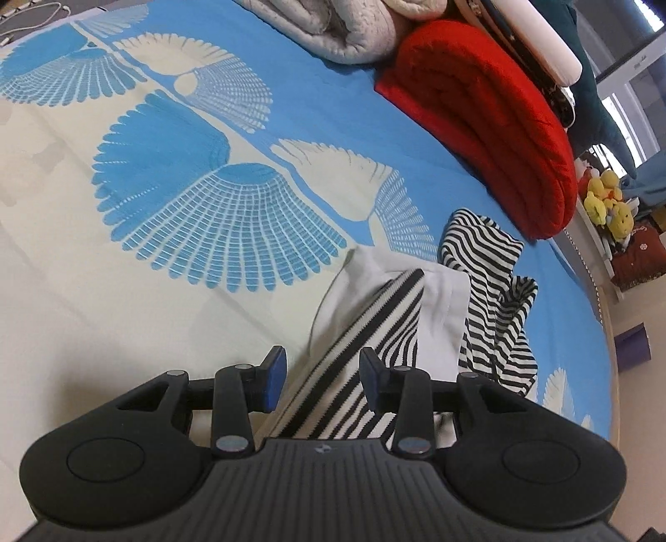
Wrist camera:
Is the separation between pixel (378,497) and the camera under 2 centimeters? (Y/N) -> N
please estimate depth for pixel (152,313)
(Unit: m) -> 0.197 meters
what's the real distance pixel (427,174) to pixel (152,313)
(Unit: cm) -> 47.0 centimeters
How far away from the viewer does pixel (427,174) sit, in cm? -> 49.5 centimeters
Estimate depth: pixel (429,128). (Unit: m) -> 0.576 meters
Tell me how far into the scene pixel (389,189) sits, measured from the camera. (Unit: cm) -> 40.6 centimeters
